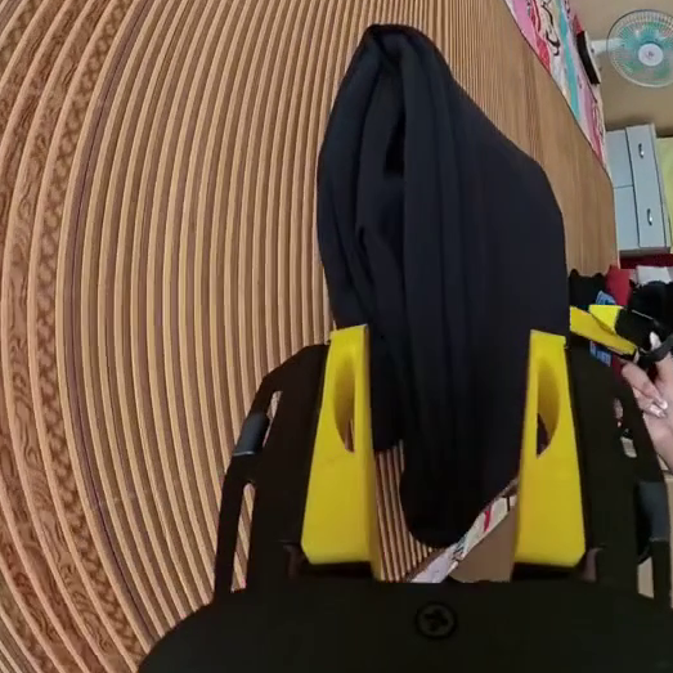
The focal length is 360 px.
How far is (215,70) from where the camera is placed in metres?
0.172

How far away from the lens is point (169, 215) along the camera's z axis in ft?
0.547

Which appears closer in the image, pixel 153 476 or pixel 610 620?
pixel 610 620

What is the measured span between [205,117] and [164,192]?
0.151ft

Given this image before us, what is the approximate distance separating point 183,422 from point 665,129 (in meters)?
3.226

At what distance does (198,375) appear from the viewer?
6.96 inches

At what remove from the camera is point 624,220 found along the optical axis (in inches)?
71.14

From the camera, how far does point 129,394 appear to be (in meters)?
0.156

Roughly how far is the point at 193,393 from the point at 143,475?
0.150 ft

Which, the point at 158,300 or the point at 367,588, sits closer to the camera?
the point at 367,588

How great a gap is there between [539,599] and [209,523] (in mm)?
169

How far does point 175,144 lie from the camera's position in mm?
164

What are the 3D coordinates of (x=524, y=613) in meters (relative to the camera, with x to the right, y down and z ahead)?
(0.025, 0.043, 0.041)

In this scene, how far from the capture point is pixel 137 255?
0.521 feet

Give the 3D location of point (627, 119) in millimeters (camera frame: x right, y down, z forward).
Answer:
(1893, -1588, 1701)

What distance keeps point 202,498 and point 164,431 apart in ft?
0.124

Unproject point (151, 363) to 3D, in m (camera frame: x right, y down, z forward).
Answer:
(-0.087, 0.012, 0.163)

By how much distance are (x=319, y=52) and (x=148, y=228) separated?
173mm

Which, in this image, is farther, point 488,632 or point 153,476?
point 153,476

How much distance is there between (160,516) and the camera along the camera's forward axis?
0.156m

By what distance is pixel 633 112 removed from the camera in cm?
161.0
